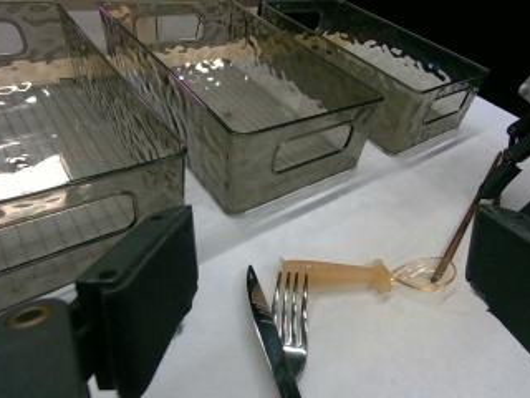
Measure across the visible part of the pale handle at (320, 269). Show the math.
Actual size ~ 8.1 cm
Opposite edges: (281, 266), (392, 277)
Size in the image = sqrt((392 - 281)**2 + (277 - 266)**2) = 112 px
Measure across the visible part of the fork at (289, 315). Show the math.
Actual size ~ 5.7 cm
Opposite edges: (289, 272), (289, 362)
Size in the image = 362 - 272 = 90 px
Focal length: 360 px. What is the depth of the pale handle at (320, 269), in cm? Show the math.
Depth = focal length * actual size / size in the image = 360 * 8.1 / 112 = 26.0 cm
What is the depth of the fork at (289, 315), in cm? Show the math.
Depth = focal length * actual size / size in the image = 360 * 5.7 / 90 = 22.8 cm
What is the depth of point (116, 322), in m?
0.061
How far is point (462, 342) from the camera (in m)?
0.236
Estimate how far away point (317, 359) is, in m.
0.211
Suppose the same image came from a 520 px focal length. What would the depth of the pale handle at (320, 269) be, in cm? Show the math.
Depth = focal length * actual size / size in the image = 520 * 8.1 / 112 = 37.6 cm
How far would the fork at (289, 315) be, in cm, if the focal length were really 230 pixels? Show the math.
Depth = focal length * actual size / size in the image = 230 * 5.7 / 90 = 14.6 cm
